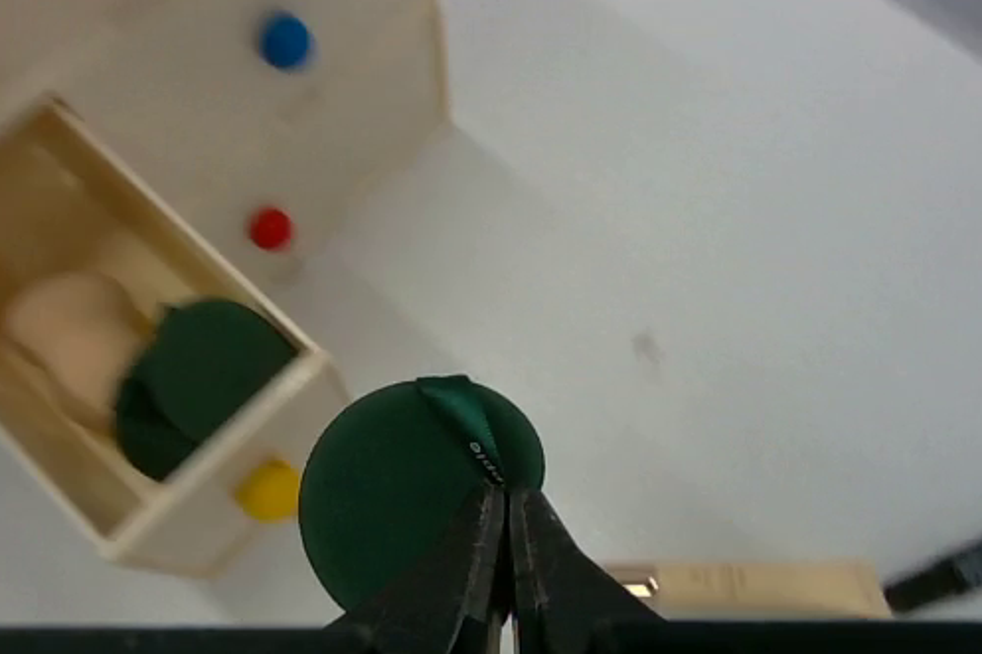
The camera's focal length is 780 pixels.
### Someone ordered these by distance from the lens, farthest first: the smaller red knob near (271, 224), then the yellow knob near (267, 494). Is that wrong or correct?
correct

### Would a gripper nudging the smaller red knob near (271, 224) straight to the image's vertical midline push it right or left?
right

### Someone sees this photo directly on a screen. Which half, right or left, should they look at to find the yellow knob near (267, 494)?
left

